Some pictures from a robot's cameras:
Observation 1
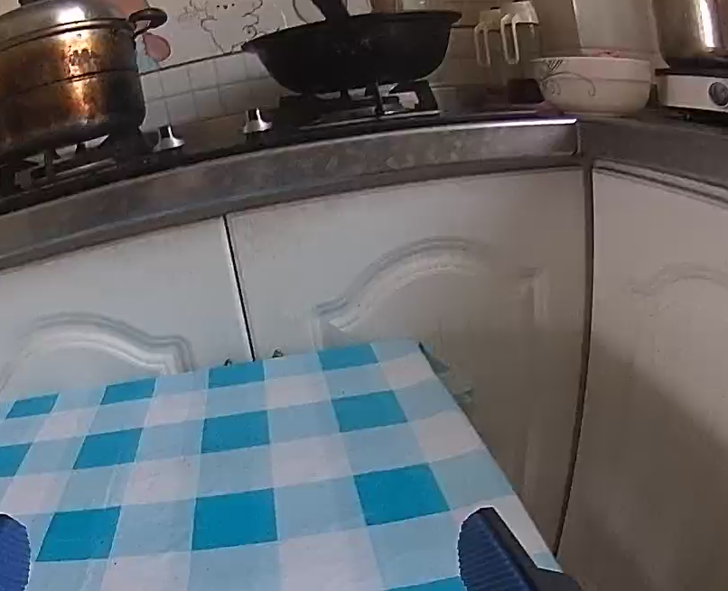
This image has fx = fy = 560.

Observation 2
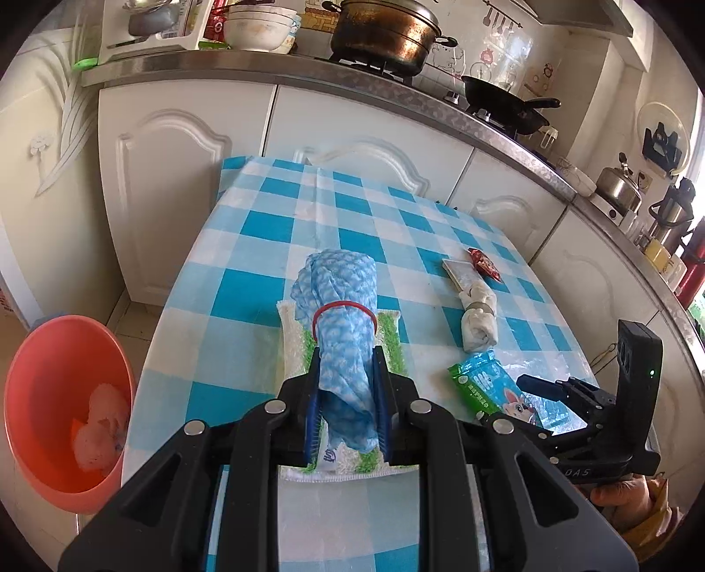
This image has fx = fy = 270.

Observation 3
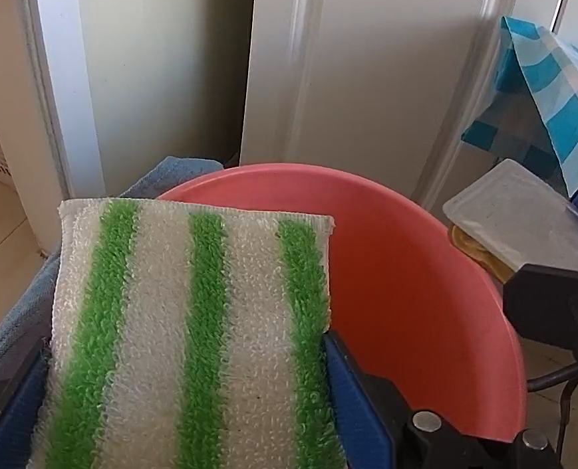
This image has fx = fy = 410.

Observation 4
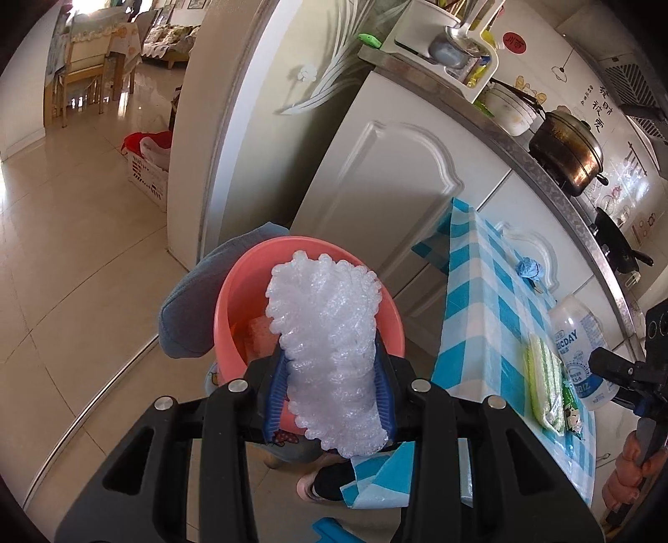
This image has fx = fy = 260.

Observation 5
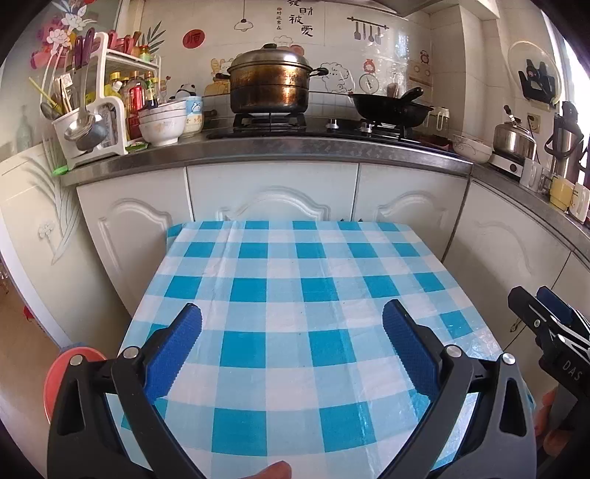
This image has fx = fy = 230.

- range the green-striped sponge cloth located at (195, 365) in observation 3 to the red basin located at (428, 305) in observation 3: 17 centimetres
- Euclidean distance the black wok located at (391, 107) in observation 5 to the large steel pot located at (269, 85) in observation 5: 38 centimetres
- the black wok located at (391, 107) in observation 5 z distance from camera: 57 centimetres
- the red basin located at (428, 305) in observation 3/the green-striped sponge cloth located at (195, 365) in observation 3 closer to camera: The green-striped sponge cloth
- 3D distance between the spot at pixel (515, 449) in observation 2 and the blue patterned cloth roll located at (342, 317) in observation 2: 8 centimetres
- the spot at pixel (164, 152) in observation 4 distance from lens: 78 centimetres
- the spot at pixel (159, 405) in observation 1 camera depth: 49 centimetres
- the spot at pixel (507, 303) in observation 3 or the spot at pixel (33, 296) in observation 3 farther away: The spot at pixel (33, 296) in observation 3
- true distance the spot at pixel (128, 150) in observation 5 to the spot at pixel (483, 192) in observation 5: 99 centimetres
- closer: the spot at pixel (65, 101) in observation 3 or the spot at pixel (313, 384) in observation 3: The spot at pixel (313, 384) in observation 3
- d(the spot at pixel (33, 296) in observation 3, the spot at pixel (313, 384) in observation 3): 16 centimetres
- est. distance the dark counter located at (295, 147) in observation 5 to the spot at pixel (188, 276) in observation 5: 33 centimetres
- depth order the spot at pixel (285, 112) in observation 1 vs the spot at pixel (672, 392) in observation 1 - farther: The spot at pixel (285, 112) in observation 1
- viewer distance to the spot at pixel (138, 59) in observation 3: 46 centimetres
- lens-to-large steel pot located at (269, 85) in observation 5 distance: 52 centimetres
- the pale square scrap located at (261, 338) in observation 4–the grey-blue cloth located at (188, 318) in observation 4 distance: 14 centimetres
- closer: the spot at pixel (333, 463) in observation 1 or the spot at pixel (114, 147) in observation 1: The spot at pixel (333, 463) in observation 1
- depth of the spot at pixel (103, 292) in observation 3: 10 centimetres
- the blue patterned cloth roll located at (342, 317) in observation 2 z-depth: 11 centimetres
